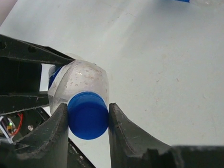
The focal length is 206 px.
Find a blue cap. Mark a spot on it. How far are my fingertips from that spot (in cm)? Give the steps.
Where the fingertips would meet: at (89, 107), depth ≈ 14.9 cm
Blue cap: at (87, 120), depth ≈ 13.0 cm
Forward = object depth - fingertip depth = 13.0 - 14.9 = -1.9 cm
Right of the fingertips ≈ -0.1 cm
Down from the fingertips ≈ 0.6 cm
Straight-line distance = sqrt(forward^2 + right^2 + down^2) = sqrt((-1.9)^2 + (-0.1)^2 + 0.6^2) = 2.0 cm
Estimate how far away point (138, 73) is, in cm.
42.8
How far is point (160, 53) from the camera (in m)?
0.415
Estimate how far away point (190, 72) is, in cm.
38.3
